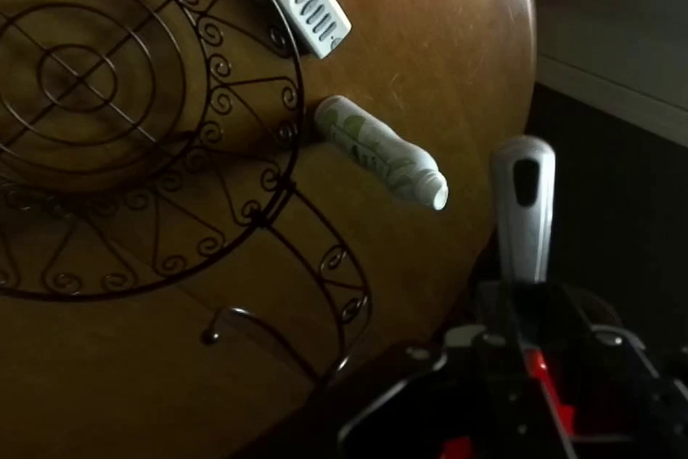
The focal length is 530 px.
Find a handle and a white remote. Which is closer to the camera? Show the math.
Handle: pixel (525, 258), depth ≈ 15.8 cm
White remote: pixel (326, 31), depth ≈ 52.9 cm
Depths: 15.8 < 52.9
Closer to the camera: handle
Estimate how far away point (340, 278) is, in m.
0.776
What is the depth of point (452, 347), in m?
0.133
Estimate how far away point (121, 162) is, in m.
0.495
